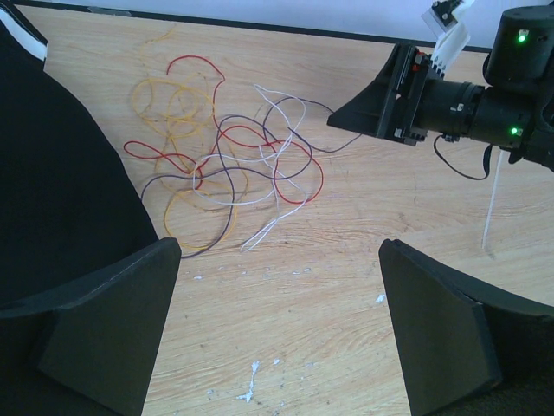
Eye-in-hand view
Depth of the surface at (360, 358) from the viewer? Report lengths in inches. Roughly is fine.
16 inches
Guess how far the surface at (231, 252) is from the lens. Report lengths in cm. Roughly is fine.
40 centimetres
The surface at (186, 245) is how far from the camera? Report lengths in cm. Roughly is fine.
38 centimetres
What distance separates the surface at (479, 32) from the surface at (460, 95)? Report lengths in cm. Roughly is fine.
56 centimetres
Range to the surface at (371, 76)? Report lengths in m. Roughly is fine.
0.60 metres
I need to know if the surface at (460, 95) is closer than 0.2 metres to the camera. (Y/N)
N
